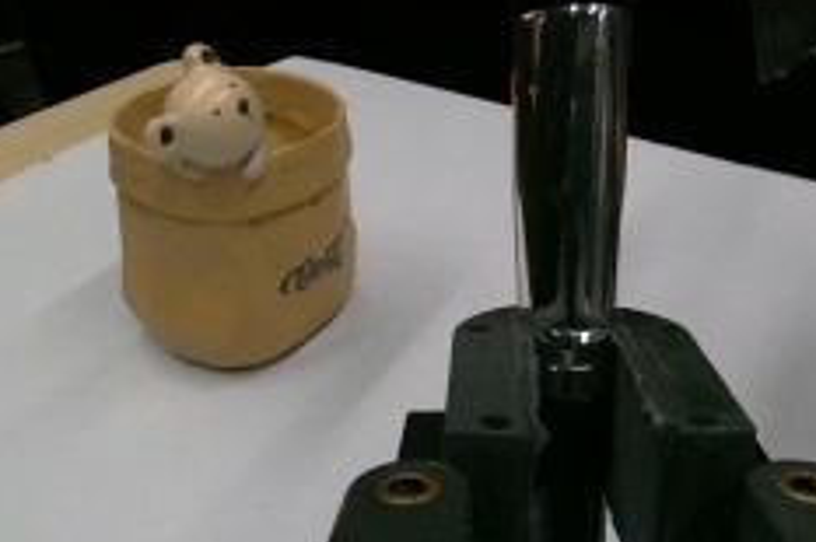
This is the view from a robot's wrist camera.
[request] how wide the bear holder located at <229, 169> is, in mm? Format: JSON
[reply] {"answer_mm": 72}
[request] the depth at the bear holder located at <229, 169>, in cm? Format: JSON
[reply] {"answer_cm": 21.9}
